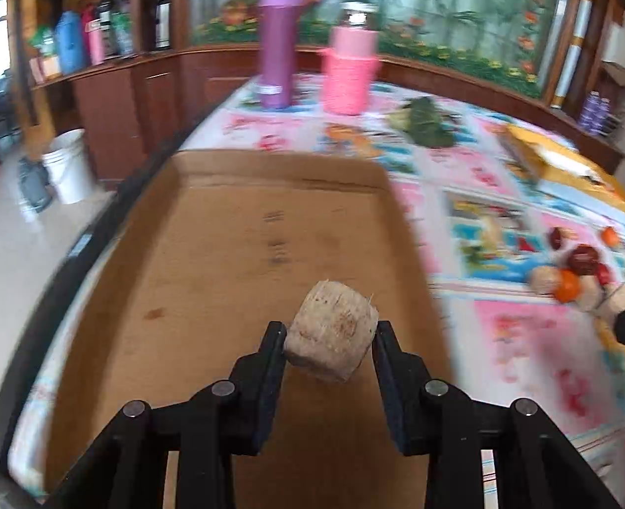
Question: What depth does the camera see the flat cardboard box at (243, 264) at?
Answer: about 22.1cm

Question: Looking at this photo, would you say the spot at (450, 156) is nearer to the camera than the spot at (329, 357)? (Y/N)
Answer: N

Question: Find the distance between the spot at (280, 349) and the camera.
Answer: about 10.5cm

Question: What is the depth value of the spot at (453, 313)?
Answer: about 20.6cm

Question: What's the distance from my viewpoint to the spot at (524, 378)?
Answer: about 16.7cm

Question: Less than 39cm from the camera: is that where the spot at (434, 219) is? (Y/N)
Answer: Y

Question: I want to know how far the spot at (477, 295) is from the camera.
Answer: about 21.9cm

